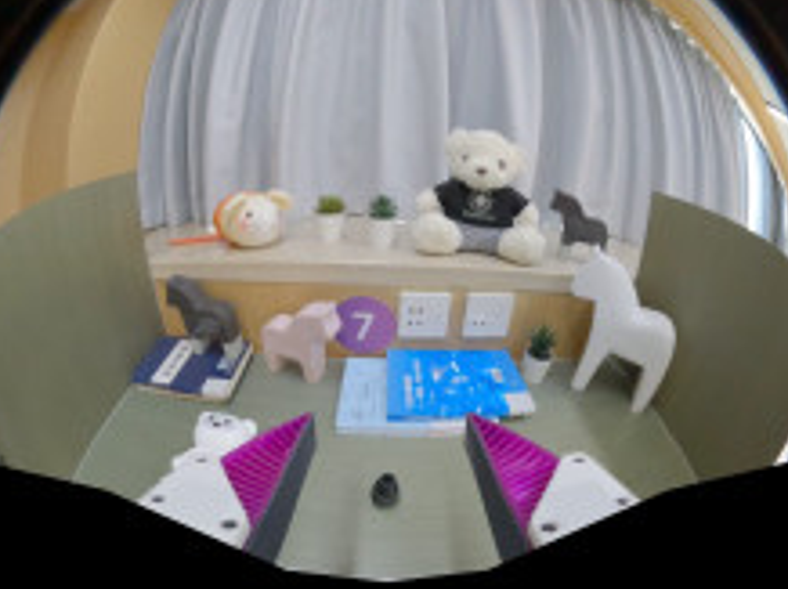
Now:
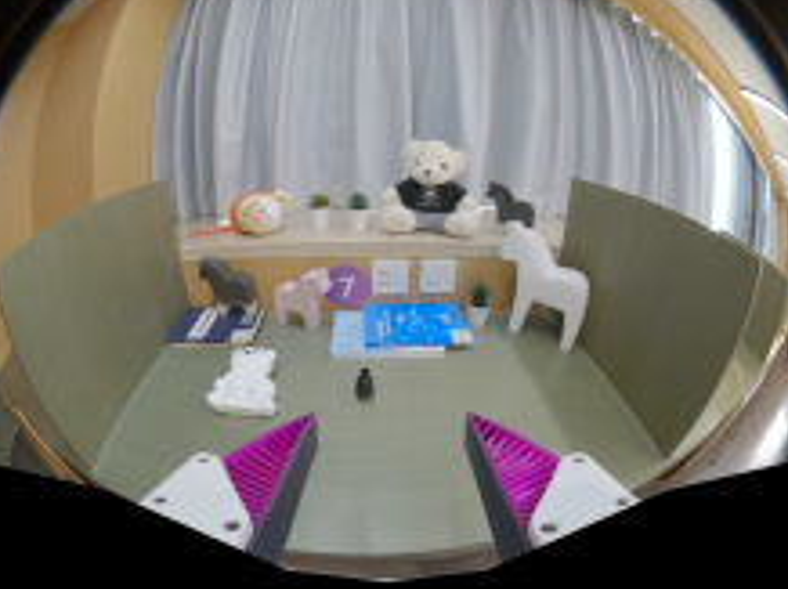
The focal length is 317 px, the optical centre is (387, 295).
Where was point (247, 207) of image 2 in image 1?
[232, 211]
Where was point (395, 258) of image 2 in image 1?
[432, 289]
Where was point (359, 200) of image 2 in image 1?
[384, 206]
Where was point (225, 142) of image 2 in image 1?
[220, 132]
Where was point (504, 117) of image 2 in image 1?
[554, 116]
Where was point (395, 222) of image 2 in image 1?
[433, 237]
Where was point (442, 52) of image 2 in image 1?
[484, 36]
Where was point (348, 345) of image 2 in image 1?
[362, 414]
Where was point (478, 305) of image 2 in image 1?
[540, 356]
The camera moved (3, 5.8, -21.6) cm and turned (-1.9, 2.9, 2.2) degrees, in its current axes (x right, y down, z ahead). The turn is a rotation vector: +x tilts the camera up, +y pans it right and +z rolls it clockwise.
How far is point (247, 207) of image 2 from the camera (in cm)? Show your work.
Same point in image 1: (232, 211)
Lens distortion: too large to triangulate
Depth by eye ≈ 73.1 cm
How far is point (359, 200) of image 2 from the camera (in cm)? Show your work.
Same point in image 1: (384, 206)
Lens distortion: small
Without the rotation = (384, 206) rotated by (1.9, -2.9, -2.2) degrees = (364, 195)
Disparity in x = 364 - 359 = 5 px, too small to triangulate
Depth by eye ≈ 78.6 cm
